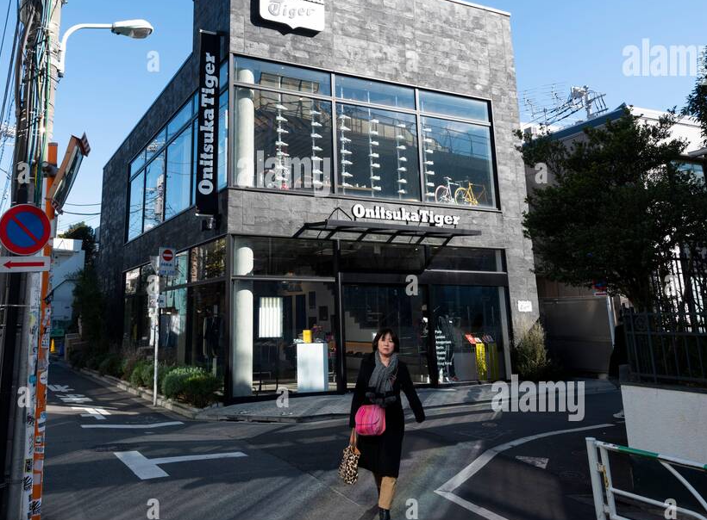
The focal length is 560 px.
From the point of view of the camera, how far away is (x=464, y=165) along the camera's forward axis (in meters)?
18.5

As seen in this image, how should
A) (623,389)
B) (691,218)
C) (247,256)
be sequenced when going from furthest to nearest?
(247,256)
(691,218)
(623,389)

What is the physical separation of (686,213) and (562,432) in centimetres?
429

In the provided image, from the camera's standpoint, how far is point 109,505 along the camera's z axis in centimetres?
614

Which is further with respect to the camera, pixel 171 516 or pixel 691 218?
pixel 691 218

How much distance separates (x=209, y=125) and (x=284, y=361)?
6.60m

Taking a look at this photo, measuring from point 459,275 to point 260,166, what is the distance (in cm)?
690

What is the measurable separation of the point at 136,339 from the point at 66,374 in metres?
5.43

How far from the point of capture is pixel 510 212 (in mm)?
18928

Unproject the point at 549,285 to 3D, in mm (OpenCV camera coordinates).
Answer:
(7327, 875, 22501)

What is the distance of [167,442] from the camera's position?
959 centimetres

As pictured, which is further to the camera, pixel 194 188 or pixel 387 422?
pixel 194 188

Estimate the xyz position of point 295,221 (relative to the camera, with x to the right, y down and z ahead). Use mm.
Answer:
(-1608, -1062, 14991)

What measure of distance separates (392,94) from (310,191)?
458 cm

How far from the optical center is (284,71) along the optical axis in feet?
50.5

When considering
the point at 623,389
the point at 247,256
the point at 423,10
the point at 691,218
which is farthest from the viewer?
the point at 423,10

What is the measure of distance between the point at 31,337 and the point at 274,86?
11217 mm

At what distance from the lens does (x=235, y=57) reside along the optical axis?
1455 centimetres

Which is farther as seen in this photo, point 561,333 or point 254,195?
point 561,333

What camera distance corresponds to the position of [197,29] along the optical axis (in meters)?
16.7

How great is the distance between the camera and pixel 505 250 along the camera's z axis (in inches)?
731

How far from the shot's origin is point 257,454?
8793mm

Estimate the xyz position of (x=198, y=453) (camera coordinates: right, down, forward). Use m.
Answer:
(-2.43, 2.98, 8.70)
